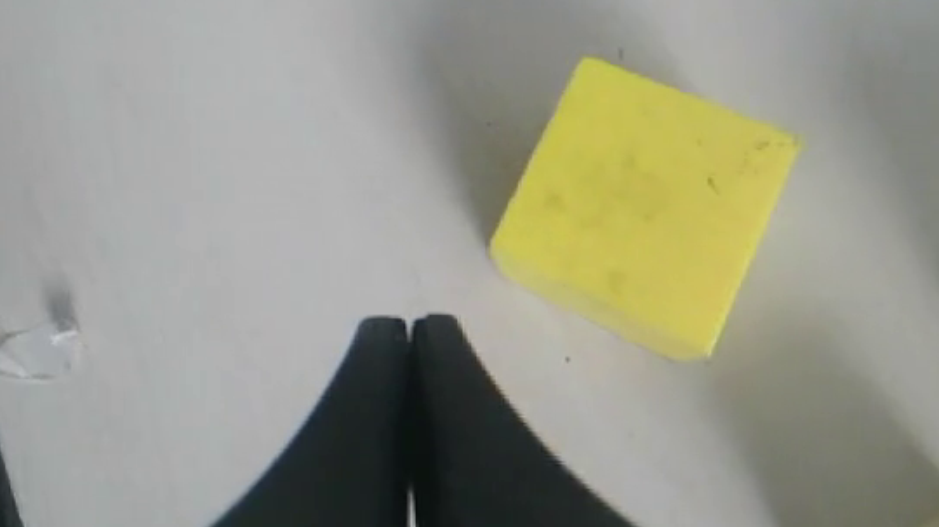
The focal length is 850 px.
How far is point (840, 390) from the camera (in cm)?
25.1
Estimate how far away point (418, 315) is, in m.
0.28
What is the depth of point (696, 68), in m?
0.28
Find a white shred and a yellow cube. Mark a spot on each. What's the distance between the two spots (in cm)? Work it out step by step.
White shred: at (19, 341), depth ≈ 30.8 cm
Yellow cube: at (645, 202), depth ≈ 21.7 cm
Offset across the image ≈ 20.5 cm
Depth offset = 30.8 − 21.7 = 9.1 cm
Straight-line distance = √(offset across the image² + depth offset²) = √(20.5² + 9.1²) = 22.4 cm
